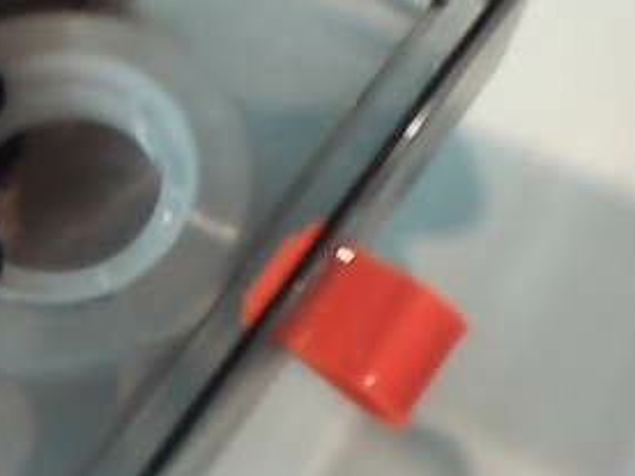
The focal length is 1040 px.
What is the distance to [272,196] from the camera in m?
0.214

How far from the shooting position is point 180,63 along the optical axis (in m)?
0.223

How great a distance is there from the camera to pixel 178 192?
210mm

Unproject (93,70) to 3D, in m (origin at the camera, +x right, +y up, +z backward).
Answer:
(-0.046, 0.035, -0.214)

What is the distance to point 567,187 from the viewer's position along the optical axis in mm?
220

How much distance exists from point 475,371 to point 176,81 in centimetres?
8.6

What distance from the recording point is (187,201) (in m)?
0.210

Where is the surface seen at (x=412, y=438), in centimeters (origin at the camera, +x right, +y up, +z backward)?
(1.8, -3.8, -19.9)

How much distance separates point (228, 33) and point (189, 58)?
1.1 cm

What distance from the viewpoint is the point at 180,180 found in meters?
0.211

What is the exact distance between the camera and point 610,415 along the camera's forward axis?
202 mm

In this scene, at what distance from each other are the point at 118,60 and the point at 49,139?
0.071 ft

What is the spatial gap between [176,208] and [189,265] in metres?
0.013

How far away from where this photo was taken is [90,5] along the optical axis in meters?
0.223

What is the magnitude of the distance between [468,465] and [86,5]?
124 millimetres

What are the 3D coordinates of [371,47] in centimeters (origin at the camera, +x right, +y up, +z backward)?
(1.2, 4.2, -22.9)

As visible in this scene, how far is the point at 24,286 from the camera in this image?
200mm

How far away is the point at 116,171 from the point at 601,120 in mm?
104
